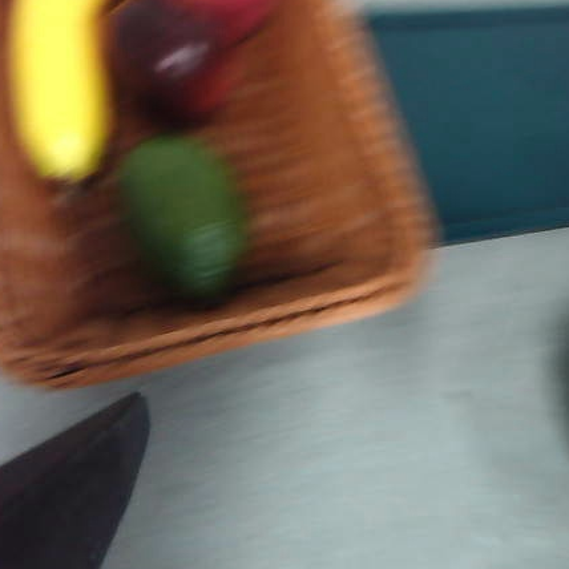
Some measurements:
how far is the avocado at (185, 214) off the gripper centerline, left or right? Report lengths in cm. Return JSON. Use signs: + is right.
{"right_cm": -8.6}
how far is the banana at (60, 53) off the gripper centerline, left or right? Report lengths in cm. Return JSON. Positive means right.
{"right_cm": -14.9}
How far does the hand have to reach forward to get level with the banana at (60, 53)? Report lengths in cm. Return JSON.
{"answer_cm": 19.7}
What's the camera depth reading for the avocado at (185, 214)? Report lengths in cm. Return JSON.
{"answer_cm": 27.1}
